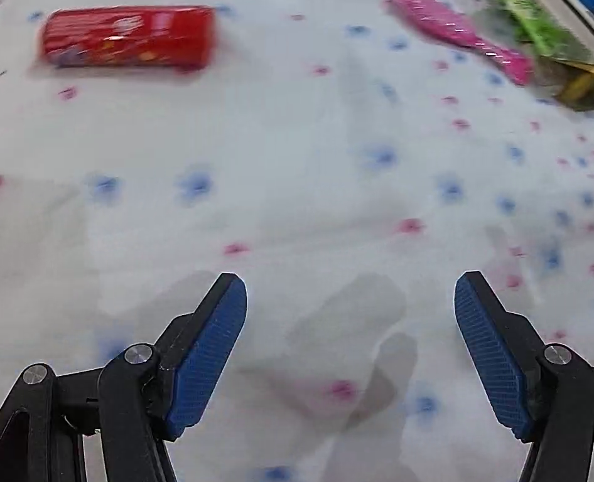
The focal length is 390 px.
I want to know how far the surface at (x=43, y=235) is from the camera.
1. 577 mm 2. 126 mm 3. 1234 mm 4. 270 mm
2
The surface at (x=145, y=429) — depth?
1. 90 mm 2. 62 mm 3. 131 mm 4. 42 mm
2
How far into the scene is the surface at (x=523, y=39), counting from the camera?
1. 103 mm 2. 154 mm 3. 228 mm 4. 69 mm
3
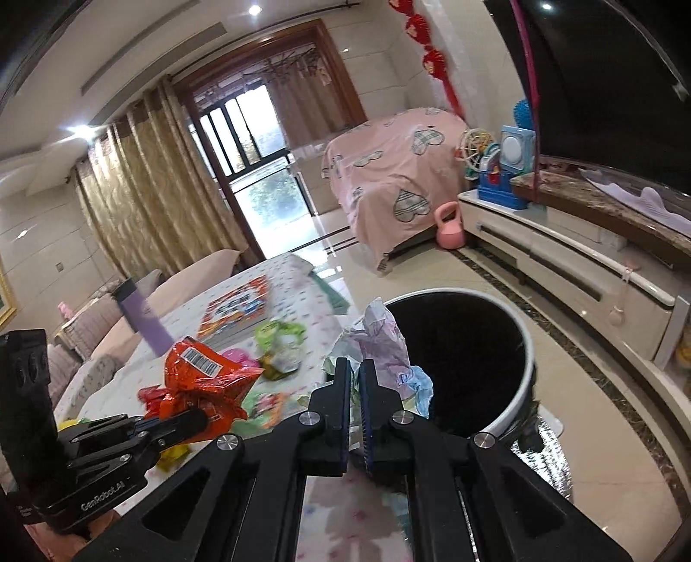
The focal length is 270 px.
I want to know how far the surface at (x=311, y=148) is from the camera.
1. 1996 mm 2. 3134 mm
2
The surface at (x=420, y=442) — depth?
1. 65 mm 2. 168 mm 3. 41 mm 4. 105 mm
1
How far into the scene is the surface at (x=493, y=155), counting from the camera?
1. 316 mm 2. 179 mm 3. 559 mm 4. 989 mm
4
